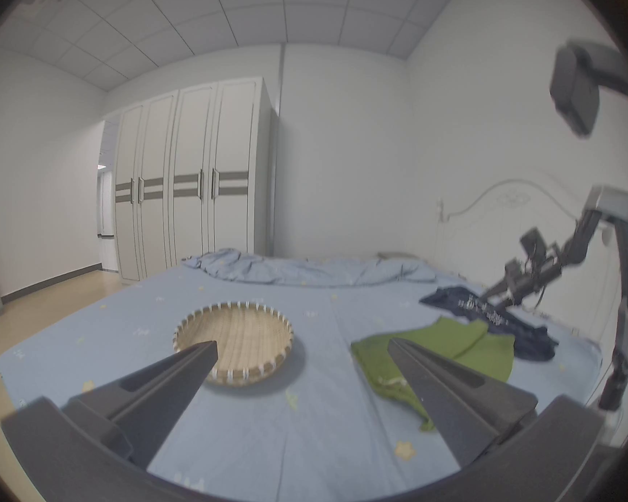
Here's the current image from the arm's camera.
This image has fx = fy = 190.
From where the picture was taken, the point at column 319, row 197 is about 1.9 metres away.
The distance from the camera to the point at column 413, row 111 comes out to 1.7 metres.
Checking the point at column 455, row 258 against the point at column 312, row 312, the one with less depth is the point at column 312, row 312.
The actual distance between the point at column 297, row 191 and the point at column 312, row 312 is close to 1.5 metres.
